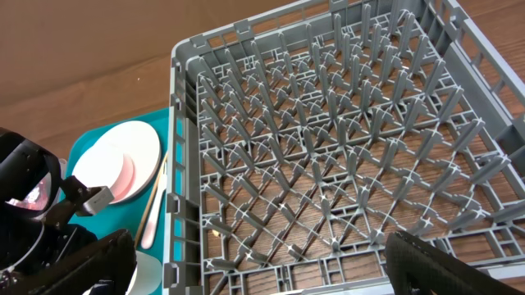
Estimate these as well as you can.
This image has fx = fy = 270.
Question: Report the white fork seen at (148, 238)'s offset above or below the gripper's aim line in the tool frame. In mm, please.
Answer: Down: 269 millimeters.

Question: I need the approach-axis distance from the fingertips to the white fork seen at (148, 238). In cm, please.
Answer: About 28.2 centimeters.

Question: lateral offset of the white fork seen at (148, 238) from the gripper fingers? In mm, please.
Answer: Left: 197 millimeters.

